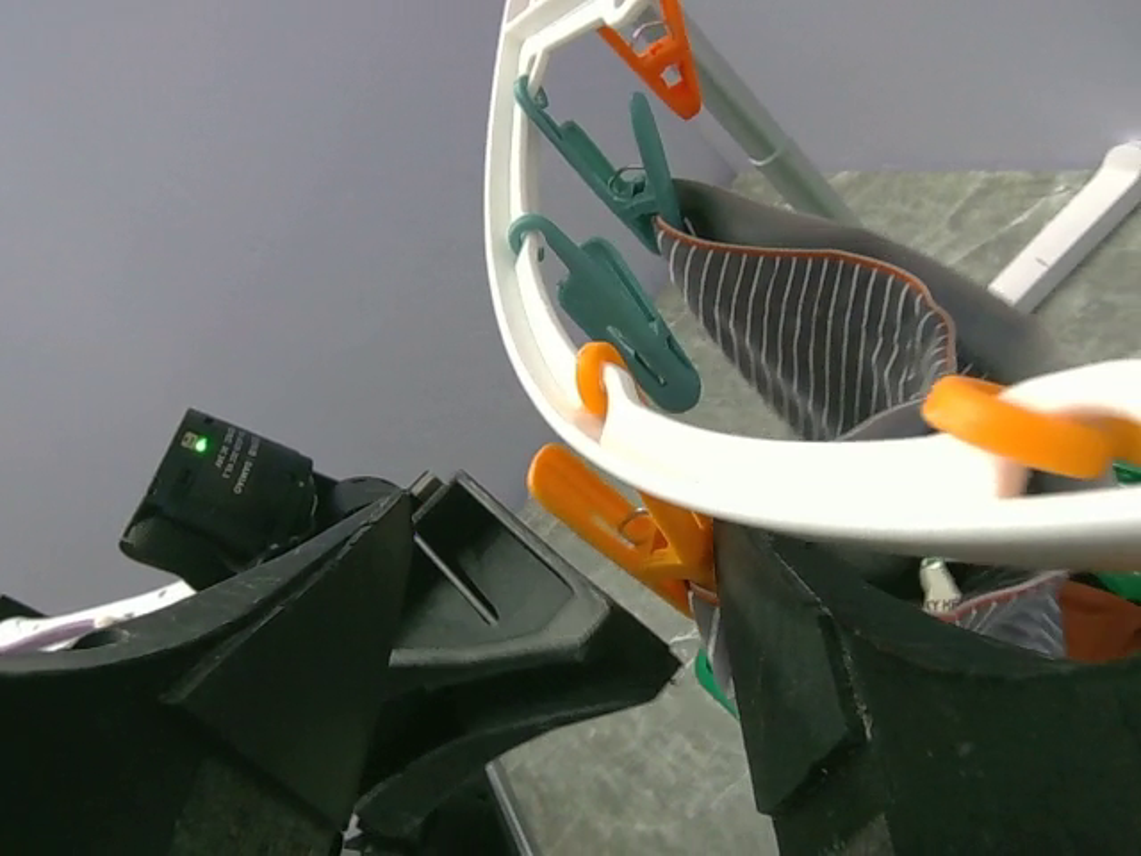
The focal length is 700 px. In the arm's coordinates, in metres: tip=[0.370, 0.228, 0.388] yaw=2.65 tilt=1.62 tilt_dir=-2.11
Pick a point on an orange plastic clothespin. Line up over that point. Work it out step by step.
Orange plastic clothespin: at (1063, 444)
Spot straight below the gripper: (1134, 837)
Gap right in the image ≈ 0.086 m (measured in the arm's xy plane; from this camera angle, the point appears left of the landing spot)
Gap up in the image ≈ -0.038 m (measured in the arm's xy plane; from this camera angle, the point appears above the landing spot)
Image right, in the arm's axes = (cos(yaw), sin(yaw)) = (cos(2.65), sin(2.65)) = (-0.882, 0.472)
Image up, in the arm's axes = (-sin(yaw), cos(yaw)) = (-0.472, -0.882)
Move = gap right × image right + gap up × image up = 0.086 × (-0.882, 0.472) + (-0.038) × (-0.472, -0.882) = (-0.058, 0.074) m
New position = tip + move = (0.370, 0.228) + (-0.058, 0.074) = (0.312, 0.302) m
Length of the move = √((-0.058)² + 0.074²) = 0.094 m
Lined up to begin with (within 0.02 m)? 0.094 ≥ 0.02, so no
